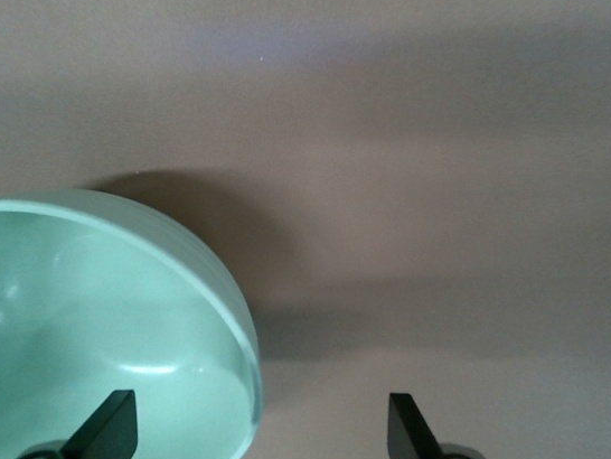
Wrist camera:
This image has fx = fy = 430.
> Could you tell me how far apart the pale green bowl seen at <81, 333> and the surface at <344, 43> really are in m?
0.172
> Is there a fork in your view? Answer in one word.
No
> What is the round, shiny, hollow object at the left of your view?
It is a pale green bowl.
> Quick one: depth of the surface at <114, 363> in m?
0.205
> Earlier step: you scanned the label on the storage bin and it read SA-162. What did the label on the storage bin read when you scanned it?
The label on the storage bin read SA-162.
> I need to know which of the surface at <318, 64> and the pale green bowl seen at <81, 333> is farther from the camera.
pale green bowl seen at <81, 333>
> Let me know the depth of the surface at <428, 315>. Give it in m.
0.189
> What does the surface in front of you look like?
It is a plain, smooth, greyish-beige surface with soft shadows across it.
